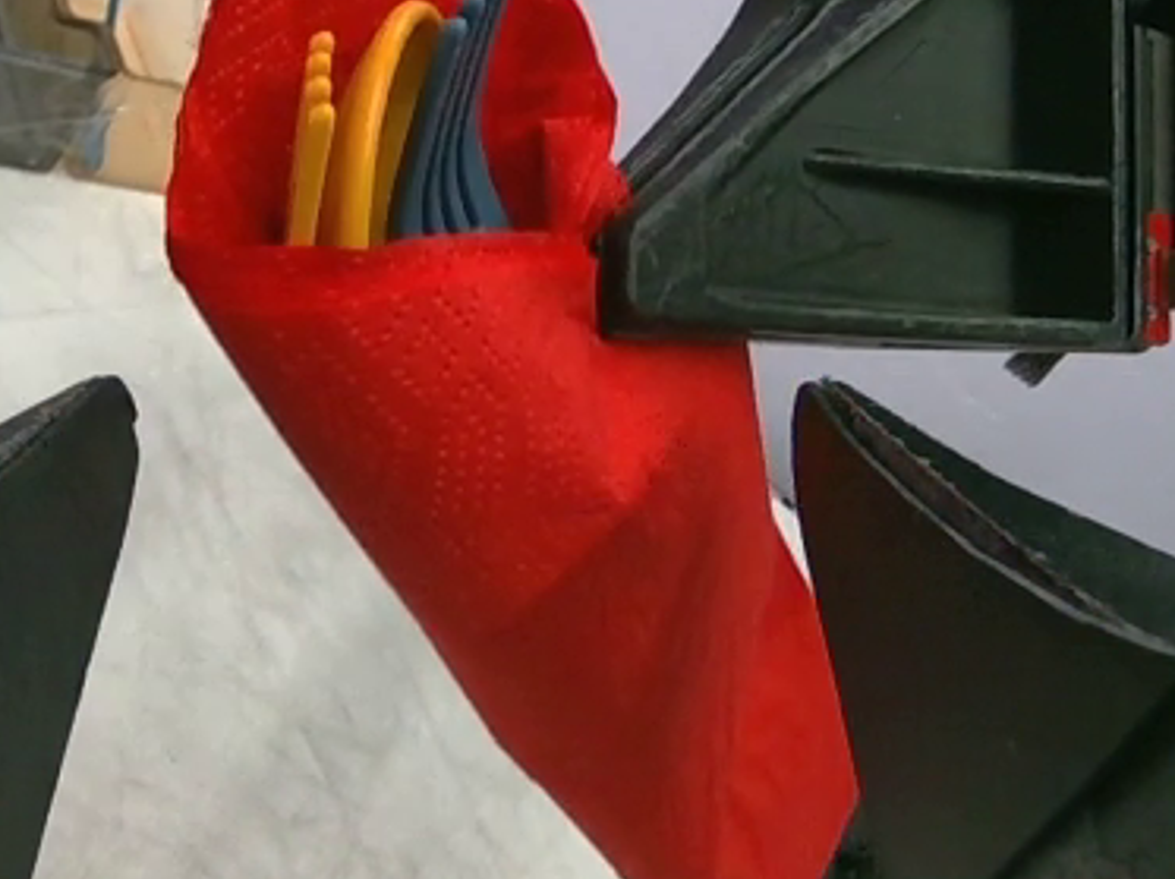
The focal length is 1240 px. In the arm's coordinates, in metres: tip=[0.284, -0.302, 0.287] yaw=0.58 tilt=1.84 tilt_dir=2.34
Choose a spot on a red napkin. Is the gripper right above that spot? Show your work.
Red napkin: at (552, 483)
Going straight down, the gripper lands at: (465, 402)
Gap right in the picture ≈ 0.006 m
Gap up in the picture ≈ -0.018 m
Picture right, in the arm's axes = (cos(yaw), sin(yaw)) = (cos(0.58), sin(0.58)) = (0.836, 0.548)
Picture up, in the arm's axes = (-sin(yaw), cos(yaw)) = (-0.548, 0.836)
Move = gap right × picture right + gap up × picture up = 0.006 × (0.836, 0.548) + (-0.018) × (-0.548, 0.836) = (0.015, -0.012) m
Goal = tip + move = (0.284, -0.302) + (0.015, -0.012) = (0.299, -0.314) m
Length of the move = √(0.015² + (-0.012)²) = 0.019 m
Lined up (within 0.02 m)? 0.019 < 0.02, so yes
